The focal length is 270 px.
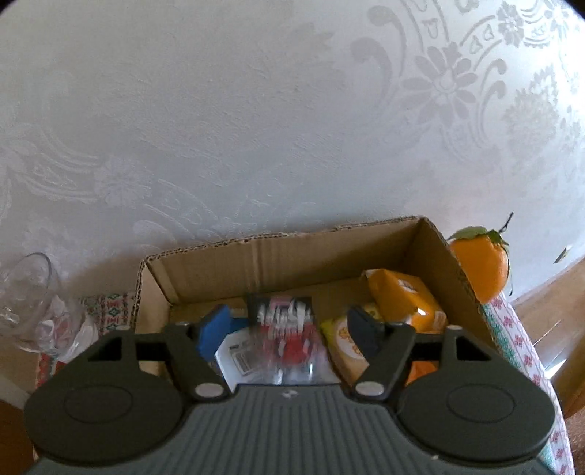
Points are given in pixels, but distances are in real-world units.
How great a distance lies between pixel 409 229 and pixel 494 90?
17.1 centimetres

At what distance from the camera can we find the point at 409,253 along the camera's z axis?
0.264 metres

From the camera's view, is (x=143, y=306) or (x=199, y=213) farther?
(x=199, y=213)

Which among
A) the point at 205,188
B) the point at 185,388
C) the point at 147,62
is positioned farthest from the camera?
the point at 205,188

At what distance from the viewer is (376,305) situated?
0.717 feet

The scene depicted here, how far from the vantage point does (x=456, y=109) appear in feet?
0.609

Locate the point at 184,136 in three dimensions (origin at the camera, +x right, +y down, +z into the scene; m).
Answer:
(-0.070, -0.072, 0.161)

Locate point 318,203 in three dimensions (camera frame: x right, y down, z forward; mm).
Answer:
(24, -36, 229)

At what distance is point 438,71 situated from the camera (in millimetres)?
159

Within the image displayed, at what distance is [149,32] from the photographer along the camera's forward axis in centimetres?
10.6

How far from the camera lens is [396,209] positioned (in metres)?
0.256

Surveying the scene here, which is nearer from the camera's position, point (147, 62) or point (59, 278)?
point (147, 62)

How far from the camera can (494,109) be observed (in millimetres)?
190

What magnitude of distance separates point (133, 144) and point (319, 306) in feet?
0.671

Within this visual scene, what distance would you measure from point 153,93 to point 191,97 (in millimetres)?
26

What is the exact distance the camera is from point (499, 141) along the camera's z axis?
22.1 centimetres

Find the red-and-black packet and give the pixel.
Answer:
(283, 327)

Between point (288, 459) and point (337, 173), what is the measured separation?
20.2 centimetres
